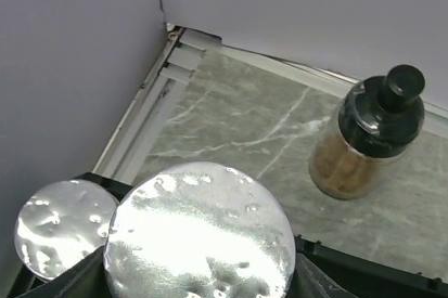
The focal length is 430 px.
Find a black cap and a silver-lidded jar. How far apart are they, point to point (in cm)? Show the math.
Black cap: pixel (381, 114), depth ≈ 29.3 cm
Silver-lidded jar: pixel (200, 249), depth ≈ 12.4 cm
Offset across the image ≈ 14.0 cm
Depth offset = 29.3 - 12.4 = 16.9 cm
Straight-line distance = √(offset across the image² + depth offset²) = √(14.0² + 16.9²) = 21.9 cm
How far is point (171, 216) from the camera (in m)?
0.13
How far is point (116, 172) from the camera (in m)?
0.42
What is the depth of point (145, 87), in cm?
46.1
